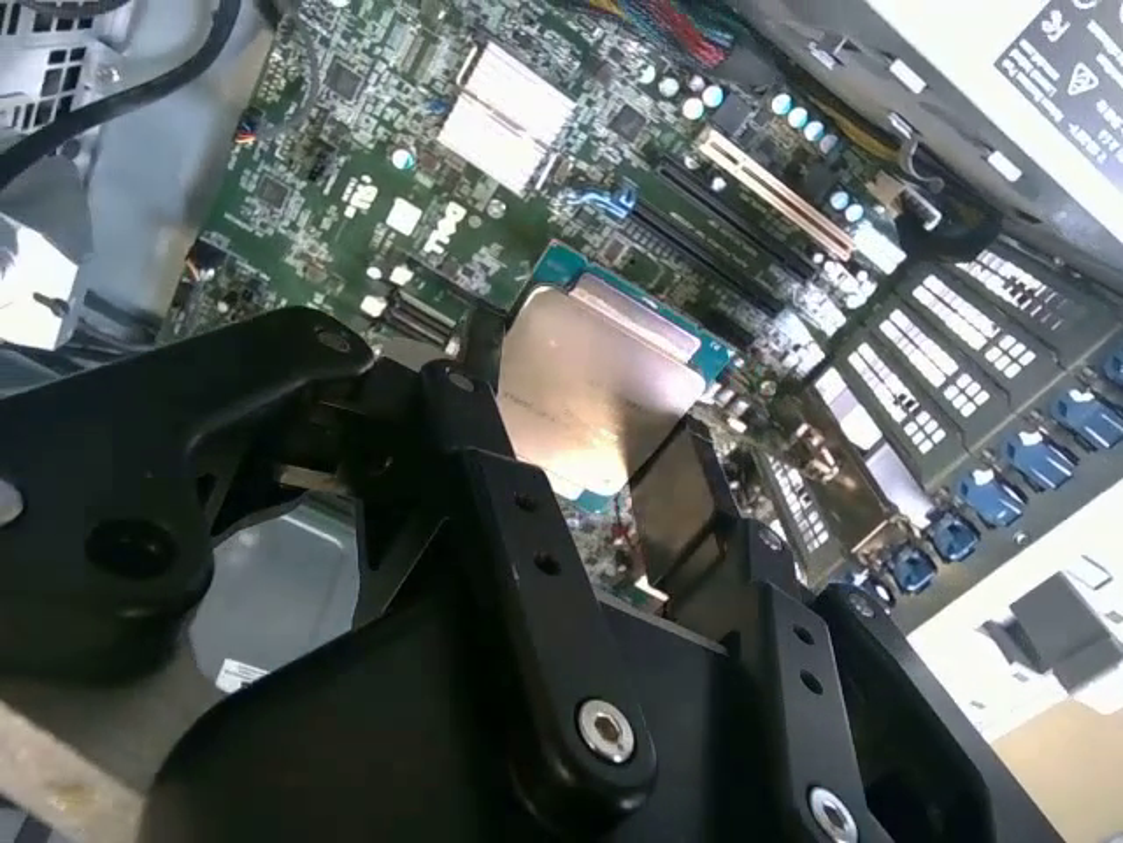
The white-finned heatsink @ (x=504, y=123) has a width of 4.1 cm.
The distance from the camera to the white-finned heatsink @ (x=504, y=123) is 28.6 cm.
